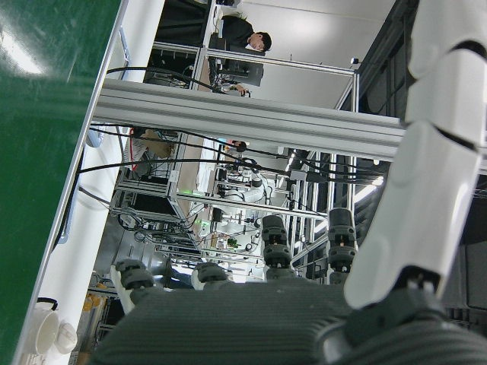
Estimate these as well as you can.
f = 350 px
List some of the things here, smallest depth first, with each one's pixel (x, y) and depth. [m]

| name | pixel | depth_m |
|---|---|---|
| white plastic object | [422, 210] | 0.080 |
| white plastic object | [452, 97] | 0.085 |
| white plastic object | [440, 26] | 0.094 |
| aluminum profile beam | [275, 124] | 0.519 |
| white plastic cup | [42, 333] | 0.719 |
| white plastic object | [66, 340] | 0.953 |

